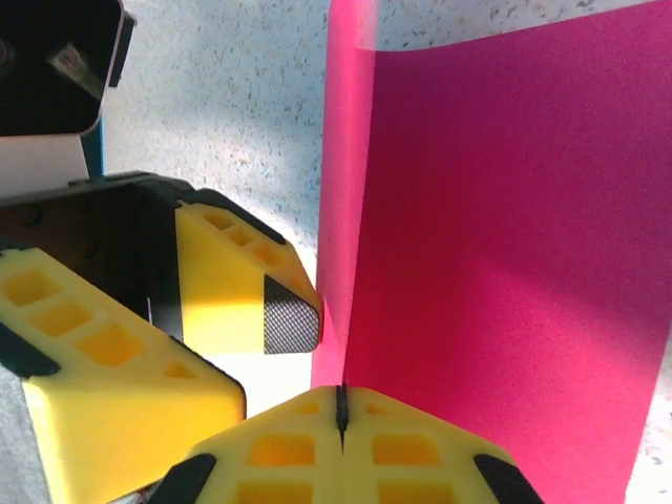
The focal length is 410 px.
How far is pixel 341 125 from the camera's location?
177 mm

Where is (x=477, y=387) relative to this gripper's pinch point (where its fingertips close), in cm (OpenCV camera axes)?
(4.4, 0.8, 4.0)

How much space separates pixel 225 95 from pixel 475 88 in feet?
0.620

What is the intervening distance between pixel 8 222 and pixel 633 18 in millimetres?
165

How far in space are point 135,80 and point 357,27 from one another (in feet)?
1.190

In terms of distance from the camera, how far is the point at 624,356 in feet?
0.330

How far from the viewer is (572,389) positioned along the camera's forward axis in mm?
111

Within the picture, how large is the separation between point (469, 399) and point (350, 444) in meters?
0.084

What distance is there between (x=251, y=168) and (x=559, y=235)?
18.0 centimetres

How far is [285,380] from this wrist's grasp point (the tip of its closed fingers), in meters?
0.147

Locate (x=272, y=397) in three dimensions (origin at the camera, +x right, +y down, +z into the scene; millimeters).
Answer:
(-39, 84, 245)

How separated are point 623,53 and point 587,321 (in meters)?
0.066

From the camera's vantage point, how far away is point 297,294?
125 millimetres

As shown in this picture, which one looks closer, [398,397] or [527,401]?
[527,401]

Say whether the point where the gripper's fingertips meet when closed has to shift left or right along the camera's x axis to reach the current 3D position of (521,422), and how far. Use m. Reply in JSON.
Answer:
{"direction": "right", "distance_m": 0.054}

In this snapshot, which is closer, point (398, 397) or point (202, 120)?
point (398, 397)

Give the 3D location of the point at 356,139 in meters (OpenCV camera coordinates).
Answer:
(0.008, -0.048, 0.170)

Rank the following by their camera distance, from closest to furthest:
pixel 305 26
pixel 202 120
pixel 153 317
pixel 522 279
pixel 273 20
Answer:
pixel 522 279 < pixel 153 317 < pixel 305 26 < pixel 273 20 < pixel 202 120

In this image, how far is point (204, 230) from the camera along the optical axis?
5.26 inches

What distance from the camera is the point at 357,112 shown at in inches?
6.63

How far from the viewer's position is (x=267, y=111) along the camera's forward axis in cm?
22.5

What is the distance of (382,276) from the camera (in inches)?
6.33

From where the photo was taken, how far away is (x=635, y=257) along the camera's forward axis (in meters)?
0.097

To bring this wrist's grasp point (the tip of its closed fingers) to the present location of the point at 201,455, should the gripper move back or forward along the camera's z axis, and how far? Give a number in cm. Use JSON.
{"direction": "back", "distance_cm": 3.1}

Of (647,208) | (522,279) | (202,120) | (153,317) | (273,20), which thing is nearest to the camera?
(647,208)

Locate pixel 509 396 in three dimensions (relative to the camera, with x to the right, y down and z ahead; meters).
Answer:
(0.052, 0.043, 0.125)

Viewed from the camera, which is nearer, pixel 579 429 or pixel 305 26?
pixel 579 429
